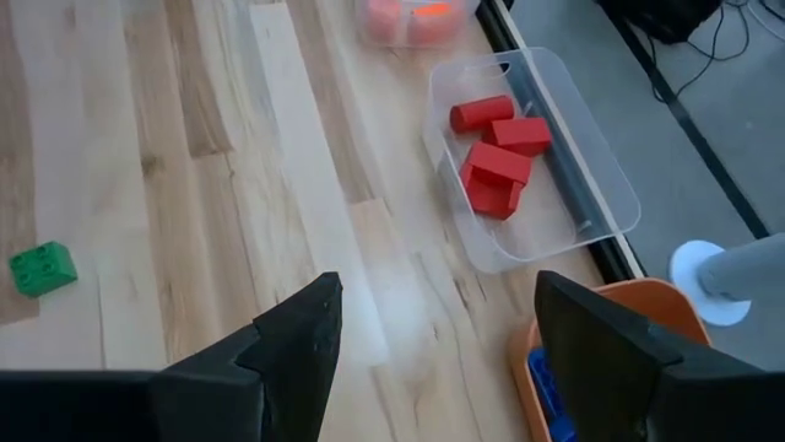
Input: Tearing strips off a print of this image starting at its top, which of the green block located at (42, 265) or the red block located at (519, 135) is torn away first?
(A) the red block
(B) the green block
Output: A
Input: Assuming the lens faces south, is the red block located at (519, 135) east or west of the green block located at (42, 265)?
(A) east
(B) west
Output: B
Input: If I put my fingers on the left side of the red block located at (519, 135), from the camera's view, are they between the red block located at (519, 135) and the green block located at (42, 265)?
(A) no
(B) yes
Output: B
